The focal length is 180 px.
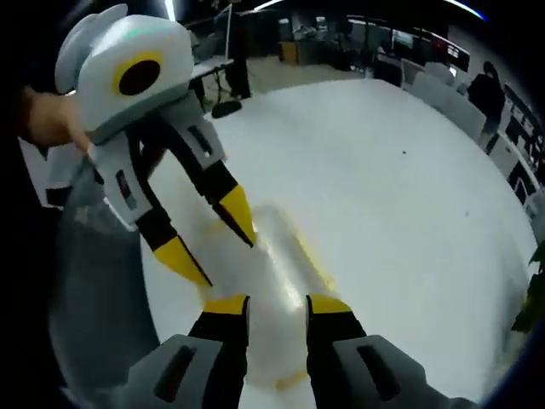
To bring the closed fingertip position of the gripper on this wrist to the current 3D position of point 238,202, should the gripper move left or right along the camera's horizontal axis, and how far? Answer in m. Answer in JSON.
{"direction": "left", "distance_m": 0.038}

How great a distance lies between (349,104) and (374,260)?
0.505 metres

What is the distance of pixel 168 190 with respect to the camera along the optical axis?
1.107 ft

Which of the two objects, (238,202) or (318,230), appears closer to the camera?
(238,202)

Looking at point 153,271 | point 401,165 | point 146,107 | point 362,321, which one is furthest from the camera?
point 401,165

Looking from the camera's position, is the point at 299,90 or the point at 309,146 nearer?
the point at 309,146

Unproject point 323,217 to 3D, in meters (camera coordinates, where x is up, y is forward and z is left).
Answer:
(-0.012, 0.265, -0.073)

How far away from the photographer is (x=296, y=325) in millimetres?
186

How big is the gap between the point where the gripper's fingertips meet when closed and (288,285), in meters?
0.098

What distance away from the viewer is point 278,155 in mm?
353

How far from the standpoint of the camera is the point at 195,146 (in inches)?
4.45

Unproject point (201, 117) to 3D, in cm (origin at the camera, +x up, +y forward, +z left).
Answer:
(6.8, 11.2, 5.4)

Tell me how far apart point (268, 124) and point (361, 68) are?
4.730 meters

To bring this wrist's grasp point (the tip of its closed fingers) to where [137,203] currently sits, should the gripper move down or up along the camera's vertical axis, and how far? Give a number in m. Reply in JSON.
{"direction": "up", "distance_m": 0.060}

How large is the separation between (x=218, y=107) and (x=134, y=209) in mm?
514

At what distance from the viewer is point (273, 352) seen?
0.169 m

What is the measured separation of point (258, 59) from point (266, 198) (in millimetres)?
5669

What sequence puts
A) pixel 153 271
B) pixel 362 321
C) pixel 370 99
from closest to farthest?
1. pixel 362 321
2. pixel 153 271
3. pixel 370 99

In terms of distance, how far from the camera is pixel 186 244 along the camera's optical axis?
0.864 feet

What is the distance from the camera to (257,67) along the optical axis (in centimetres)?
355.3

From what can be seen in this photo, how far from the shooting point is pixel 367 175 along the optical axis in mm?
303

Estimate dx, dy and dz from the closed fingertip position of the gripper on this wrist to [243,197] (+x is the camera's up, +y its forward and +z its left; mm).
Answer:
(65, 7, 34)

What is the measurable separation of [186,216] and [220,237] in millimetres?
83

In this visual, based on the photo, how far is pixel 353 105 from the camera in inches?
18.82

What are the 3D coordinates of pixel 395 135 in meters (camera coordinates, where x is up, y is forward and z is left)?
(0.197, 0.374, -0.322)

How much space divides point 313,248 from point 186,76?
0.237 metres

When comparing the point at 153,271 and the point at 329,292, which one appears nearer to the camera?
the point at 329,292
